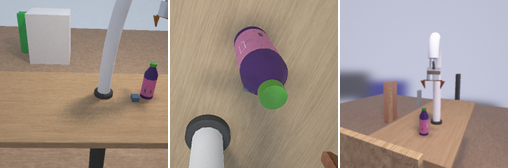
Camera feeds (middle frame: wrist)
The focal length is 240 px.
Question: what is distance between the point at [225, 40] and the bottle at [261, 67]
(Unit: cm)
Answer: 14.3

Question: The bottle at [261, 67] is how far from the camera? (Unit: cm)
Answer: 28.8

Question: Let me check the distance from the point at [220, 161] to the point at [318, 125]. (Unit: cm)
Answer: 22.0

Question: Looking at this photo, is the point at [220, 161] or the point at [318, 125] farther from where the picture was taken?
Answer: point at [318, 125]

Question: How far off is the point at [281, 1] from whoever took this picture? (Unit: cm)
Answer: 39.0

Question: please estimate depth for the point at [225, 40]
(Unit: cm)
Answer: 40.9

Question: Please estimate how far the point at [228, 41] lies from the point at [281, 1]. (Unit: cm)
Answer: 10.8

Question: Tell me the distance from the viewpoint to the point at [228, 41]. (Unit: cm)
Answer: 41.0

